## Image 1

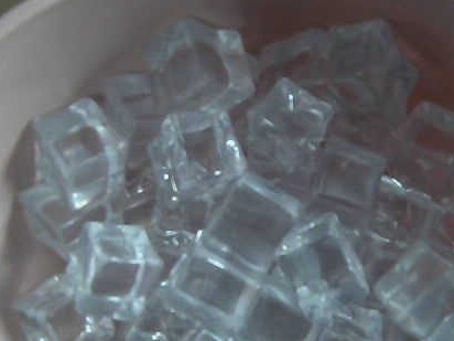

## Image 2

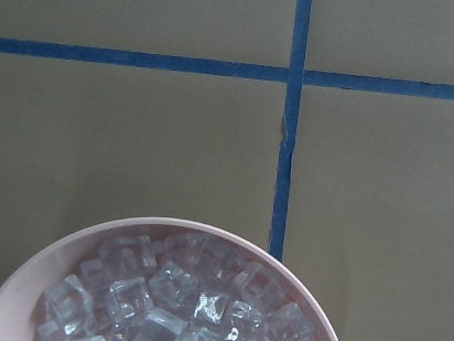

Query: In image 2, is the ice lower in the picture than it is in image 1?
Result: yes
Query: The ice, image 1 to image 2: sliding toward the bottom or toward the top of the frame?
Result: toward the bottom
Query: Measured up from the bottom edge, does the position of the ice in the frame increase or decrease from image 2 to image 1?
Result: increase
